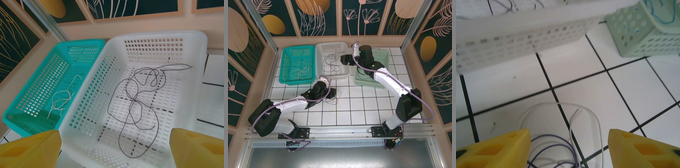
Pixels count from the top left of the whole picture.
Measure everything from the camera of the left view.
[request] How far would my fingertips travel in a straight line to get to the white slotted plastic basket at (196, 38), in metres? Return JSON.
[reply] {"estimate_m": 0.321}
